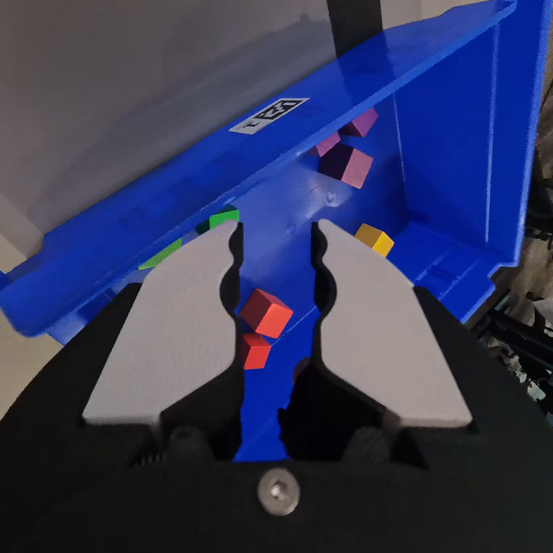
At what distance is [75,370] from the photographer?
2.86 inches

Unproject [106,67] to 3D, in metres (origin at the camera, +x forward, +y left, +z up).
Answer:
(0.162, 0.083, 0.102)

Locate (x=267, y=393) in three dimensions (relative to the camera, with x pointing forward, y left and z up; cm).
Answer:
(29.1, 0.7, -9.1)

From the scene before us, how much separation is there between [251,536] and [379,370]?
0.124 feet

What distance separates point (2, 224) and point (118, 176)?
5.8 cm

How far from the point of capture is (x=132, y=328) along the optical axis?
3.22 inches

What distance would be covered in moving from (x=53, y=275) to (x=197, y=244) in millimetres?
60

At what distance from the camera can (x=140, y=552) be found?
47 mm

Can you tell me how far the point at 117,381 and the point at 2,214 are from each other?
0.147 m

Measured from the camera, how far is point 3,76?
0.144 meters

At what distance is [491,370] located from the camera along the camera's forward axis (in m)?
0.074

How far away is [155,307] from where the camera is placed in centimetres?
8.7

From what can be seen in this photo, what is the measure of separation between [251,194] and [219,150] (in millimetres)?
71

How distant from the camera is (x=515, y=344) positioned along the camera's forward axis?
276.2cm

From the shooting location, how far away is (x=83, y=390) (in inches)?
2.72

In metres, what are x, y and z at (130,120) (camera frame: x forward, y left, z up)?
(0.178, 0.077, 0.083)

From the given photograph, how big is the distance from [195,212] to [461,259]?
0.279 metres

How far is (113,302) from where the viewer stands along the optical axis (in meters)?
0.088
